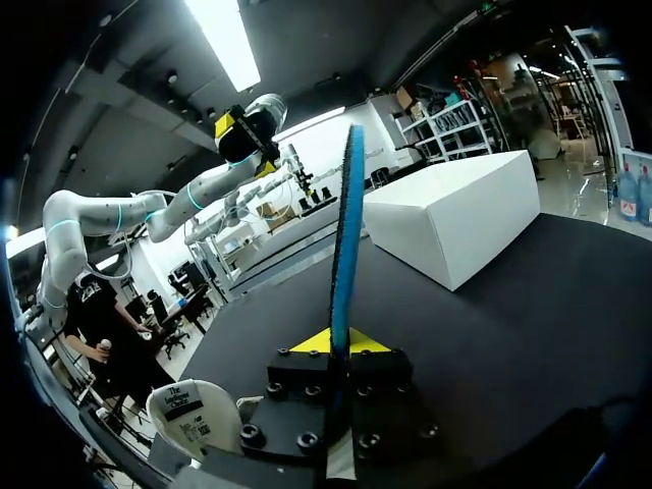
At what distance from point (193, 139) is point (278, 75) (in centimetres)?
190.7

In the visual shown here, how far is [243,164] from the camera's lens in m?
0.499

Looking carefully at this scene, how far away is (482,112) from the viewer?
201.0cm

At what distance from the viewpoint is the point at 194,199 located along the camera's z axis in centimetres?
50.2

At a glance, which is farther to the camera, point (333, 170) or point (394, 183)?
point (333, 170)

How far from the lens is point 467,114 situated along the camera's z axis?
2252mm

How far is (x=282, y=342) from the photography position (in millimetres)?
387

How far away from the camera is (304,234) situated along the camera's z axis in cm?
143.1

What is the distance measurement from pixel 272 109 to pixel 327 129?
4602 mm

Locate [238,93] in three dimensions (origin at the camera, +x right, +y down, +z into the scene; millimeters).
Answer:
(-1834, -2824, 2732)

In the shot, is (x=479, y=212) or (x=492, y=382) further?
(x=479, y=212)

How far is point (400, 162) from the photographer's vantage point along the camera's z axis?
3.298 meters

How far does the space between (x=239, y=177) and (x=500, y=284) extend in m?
0.628

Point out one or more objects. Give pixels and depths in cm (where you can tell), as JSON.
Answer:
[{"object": "shoe", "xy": [199, 413]}, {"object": "insole", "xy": [346, 234], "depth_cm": 8.2}]

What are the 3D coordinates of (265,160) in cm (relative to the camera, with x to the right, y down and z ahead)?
(-12.3, -14.7, 31.1)

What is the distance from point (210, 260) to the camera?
1758 millimetres

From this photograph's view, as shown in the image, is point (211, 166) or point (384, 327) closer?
point (384, 327)

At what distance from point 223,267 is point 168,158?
3.584m
